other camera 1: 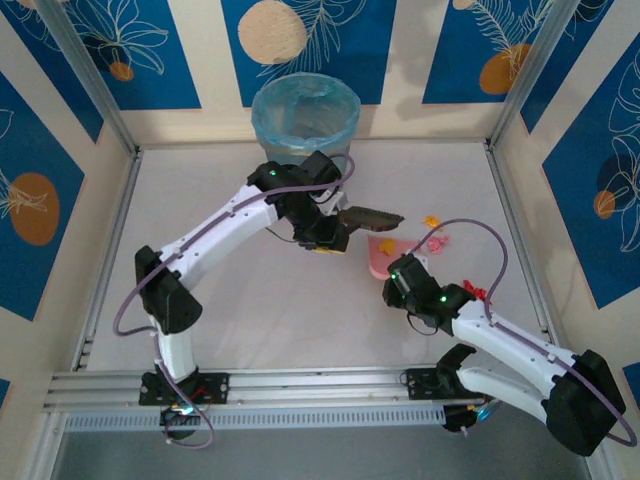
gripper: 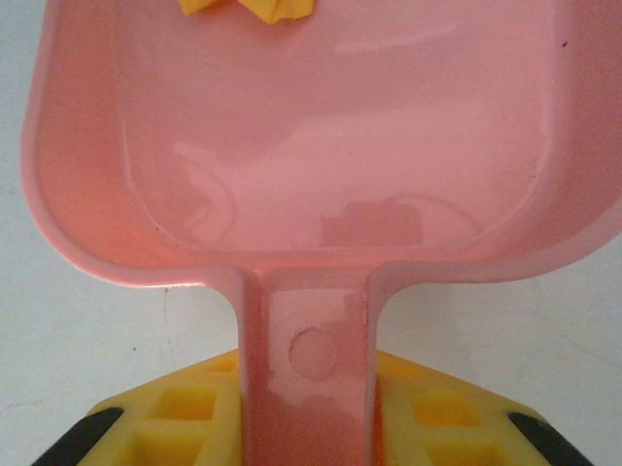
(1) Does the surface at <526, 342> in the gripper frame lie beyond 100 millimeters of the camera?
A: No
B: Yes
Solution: B
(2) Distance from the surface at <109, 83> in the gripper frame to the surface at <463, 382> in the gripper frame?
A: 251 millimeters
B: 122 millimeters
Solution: B
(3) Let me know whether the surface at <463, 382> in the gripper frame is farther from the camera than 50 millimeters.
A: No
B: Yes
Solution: B
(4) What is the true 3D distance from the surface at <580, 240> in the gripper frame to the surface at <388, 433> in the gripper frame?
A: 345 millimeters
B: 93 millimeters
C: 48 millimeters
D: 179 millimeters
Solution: C
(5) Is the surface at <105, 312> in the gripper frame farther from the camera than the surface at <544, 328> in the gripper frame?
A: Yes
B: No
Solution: A
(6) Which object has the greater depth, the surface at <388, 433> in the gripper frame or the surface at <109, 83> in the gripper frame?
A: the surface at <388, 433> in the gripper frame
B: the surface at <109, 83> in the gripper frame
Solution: B
